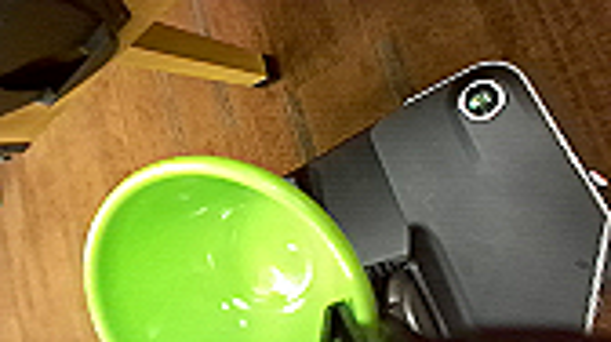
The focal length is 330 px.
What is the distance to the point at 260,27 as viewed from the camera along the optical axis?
106.1 cm

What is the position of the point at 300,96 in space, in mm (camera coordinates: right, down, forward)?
(-14, -225, 990)

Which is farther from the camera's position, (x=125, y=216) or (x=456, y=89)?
(x=456, y=89)

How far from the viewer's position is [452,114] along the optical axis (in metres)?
0.488

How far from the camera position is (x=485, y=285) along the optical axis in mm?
461

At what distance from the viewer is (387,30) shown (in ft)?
2.699

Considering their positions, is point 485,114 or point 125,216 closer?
point 125,216

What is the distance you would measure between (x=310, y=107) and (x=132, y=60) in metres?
0.481

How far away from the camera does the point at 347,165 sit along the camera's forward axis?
2.131ft

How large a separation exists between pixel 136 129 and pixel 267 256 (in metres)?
1.561

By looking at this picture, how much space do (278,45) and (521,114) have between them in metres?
0.766

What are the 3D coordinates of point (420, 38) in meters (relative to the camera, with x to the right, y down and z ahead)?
(0.273, -0.315, 0.778)

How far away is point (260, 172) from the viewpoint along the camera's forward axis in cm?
13.6

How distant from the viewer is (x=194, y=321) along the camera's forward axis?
0.515 ft

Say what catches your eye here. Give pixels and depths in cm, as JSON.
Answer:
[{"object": "bright green bowl", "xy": [220, 263], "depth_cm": 16.8}]

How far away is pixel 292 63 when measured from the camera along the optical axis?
39.18 inches

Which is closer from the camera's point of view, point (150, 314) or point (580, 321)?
point (150, 314)

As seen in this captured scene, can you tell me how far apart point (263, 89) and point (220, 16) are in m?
0.343
